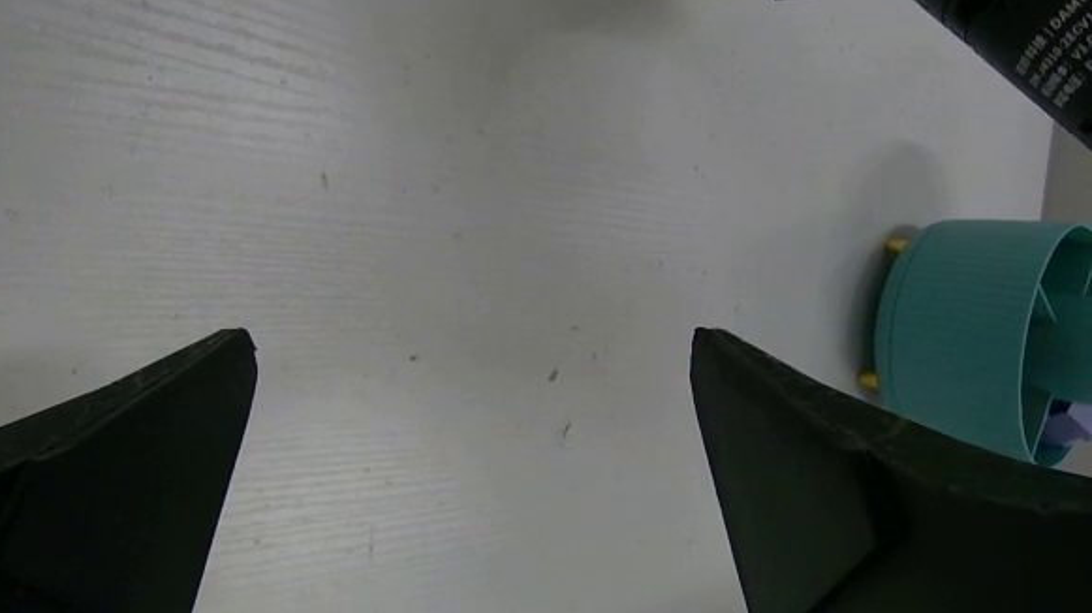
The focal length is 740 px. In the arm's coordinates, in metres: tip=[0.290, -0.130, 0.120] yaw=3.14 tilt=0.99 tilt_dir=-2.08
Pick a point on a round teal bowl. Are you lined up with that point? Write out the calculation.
Round teal bowl: pixel (985, 305)
Going straight down, the gripper lands at: (275, 296)
Offset right in the image ~ 0.374 m
Offset up in the image ~ -0.028 m
Image right, in the arm's axes = (cos(yaw), sin(yaw)) = (cos(3.14), sin(3.14)) = (-1.000, 0.002)
Image up, in the arm's axes = (-sin(yaw), cos(yaw)) = (-0.002, -1.000)
Move = offset right * image right + offset up * image up = 0.374 * (-1.000, 0.002) + (-0.028) * (-0.002, -1.000) = (-0.374, 0.029) m
Target = tip + move = (0.290, -0.130) + (-0.374, 0.029) = (-0.084, -0.101) m
Length of the move = sqrt((-0.374)**2 + 0.029**2) = 0.375 m
Lined up (within 0.02 m)? 0.375 >= 0.02, so no
